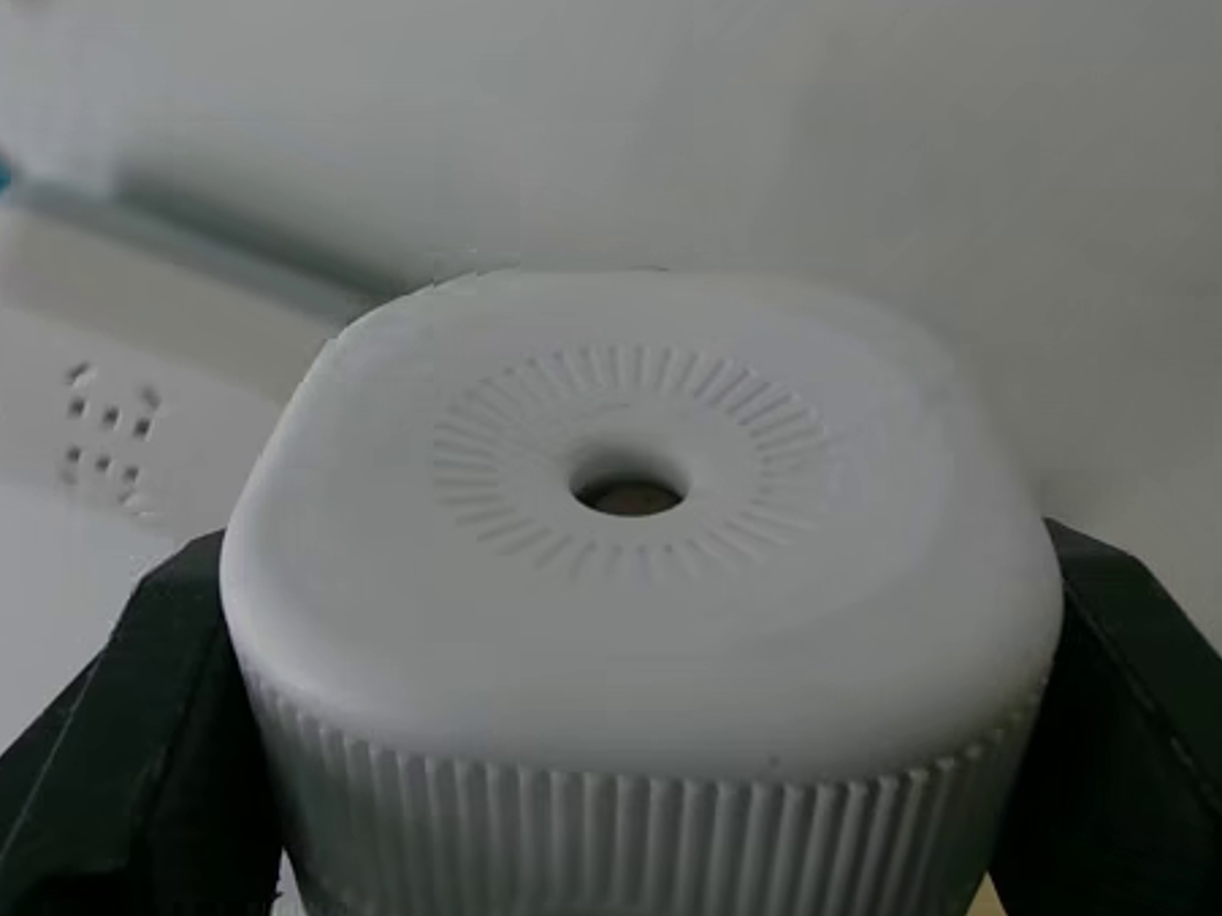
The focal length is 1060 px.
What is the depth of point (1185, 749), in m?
0.06
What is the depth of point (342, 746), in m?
0.06
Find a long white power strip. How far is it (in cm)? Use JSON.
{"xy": [131, 350], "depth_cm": 20.4}
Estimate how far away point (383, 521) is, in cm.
7.2
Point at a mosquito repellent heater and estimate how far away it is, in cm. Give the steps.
Pixel: (643, 602)
Edge pixels: (245, 674), (1044, 674)
Apparent span = 1044 - 245 = 799 px
Actual span ≈ 5.0 cm
Depth = focal length * actual span / apparent span = 1060 * 5.0 / 799 = 6.6 cm
